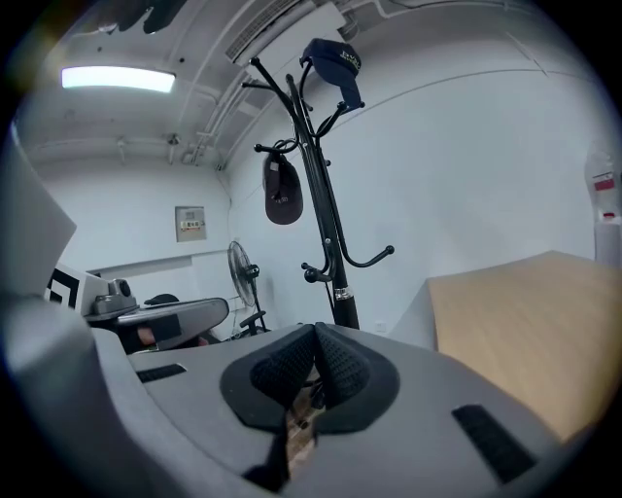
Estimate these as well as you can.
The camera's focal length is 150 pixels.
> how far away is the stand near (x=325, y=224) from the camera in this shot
1.1 ft.
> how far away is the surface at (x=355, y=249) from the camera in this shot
3.9 ft.
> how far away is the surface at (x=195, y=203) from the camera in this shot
6.6 ft.
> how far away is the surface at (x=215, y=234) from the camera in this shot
7.2 ft.
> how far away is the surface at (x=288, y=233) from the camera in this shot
5.3 ft.
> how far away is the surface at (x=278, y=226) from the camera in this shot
5.6 ft.
